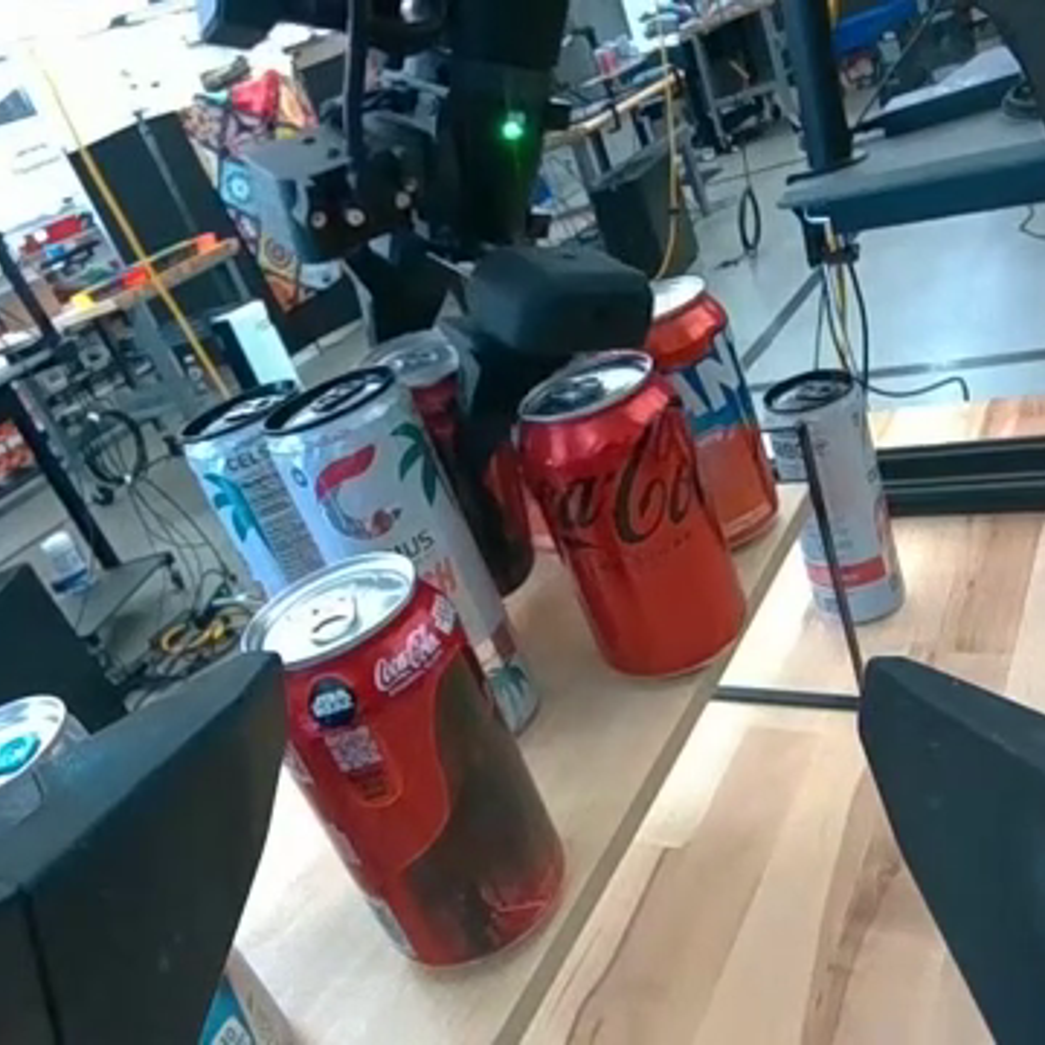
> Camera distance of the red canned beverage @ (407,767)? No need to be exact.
The camera is 26 centimetres from the red canned beverage @ (407,767).
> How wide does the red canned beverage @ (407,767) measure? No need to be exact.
Probably around 6 centimetres.
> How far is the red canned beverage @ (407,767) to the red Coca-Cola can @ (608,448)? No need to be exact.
It comes to 15 centimetres.
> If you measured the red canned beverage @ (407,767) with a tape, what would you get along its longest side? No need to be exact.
It's 13 centimetres long.
